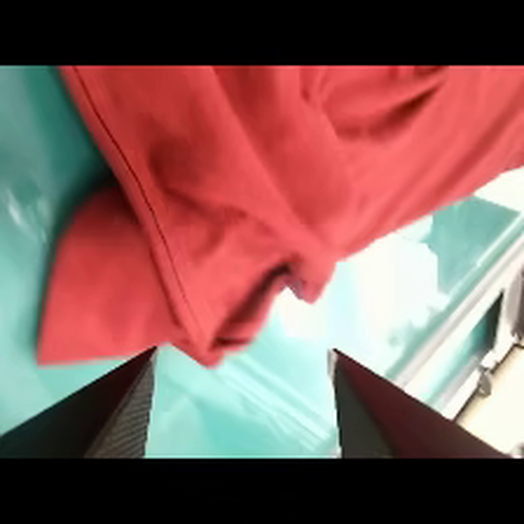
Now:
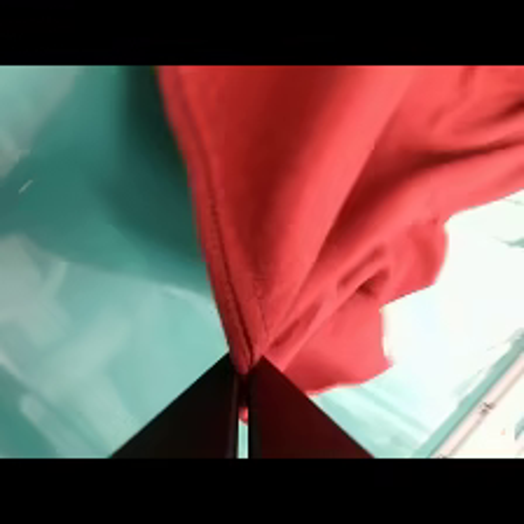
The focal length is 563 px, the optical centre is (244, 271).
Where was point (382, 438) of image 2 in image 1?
[277, 436]
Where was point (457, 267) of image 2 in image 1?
[363, 263]
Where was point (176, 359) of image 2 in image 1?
[37, 372]
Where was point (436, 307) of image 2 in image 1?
[339, 304]
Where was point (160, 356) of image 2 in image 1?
[15, 371]
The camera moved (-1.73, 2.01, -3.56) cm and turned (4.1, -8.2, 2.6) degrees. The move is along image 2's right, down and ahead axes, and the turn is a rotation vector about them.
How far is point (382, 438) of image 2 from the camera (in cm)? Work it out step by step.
Same point in image 1: (277, 436)
Lens distortion: small
Without the rotation = (277, 436) rotated by (-4.1, 8.2, -2.6) degrees = (370, 481)
Parallax in y = 481 - 438 = 43 px
Pixels from centre = 481 - 271 = 210 px
Depth = (focal length * move down - pixels from centre * move ahead) / parallax = (563 * 2.01 - 210 * (-3.56)) / 43 = (1131.63 - (-747.6)) / 43 = 1879.23 / 43 = 43.7 cm
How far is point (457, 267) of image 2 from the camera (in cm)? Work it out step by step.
Same point in image 1: (363, 263)
Lens distortion: small
Without the rotation = (363, 263) rotated by (-4.1, 8.2, -2.6) degrees = (451, 296)
Parallax in y = 296 - 267 = 29 px
Pixels from centre = 296 - 271 = 25 px
Depth = (focal length * move down - pixels from centre * move ahead) / parallax = (563 * 2.01 - 25 * (-3.56)) / 29 = (1131.63 - (-89)) / 29 = 1220.63 / 29 = 42.1 cm
